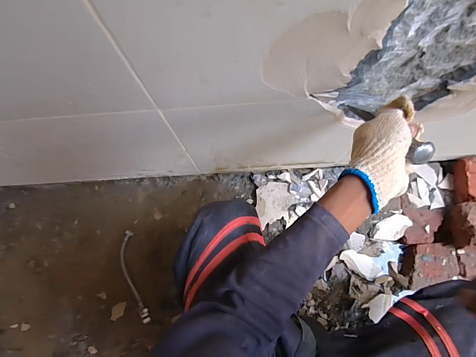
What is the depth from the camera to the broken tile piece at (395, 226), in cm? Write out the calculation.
Opposite edges: (374, 239), (408, 217)
True size across the line of sight ≈ 10.0 cm
Size in pixels = √((408 - 374)² + (239 - 217)²) = 40 px
Focal length ≈ 280 px
Distance = focal length × true size / size in pixels = 280 × 10.0 / 40 = 70.0 cm
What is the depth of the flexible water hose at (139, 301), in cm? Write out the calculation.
Opposite edges: (125, 230), (144, 324)
True size across the line of sight ≈ 25.0 cm
Size in pixels = √((144 - 125)² + (324 - 230)²) = 96 px
Distance = focal length × true size / size in pixels = 280 × 25.0 / 96 = 72.9 cm
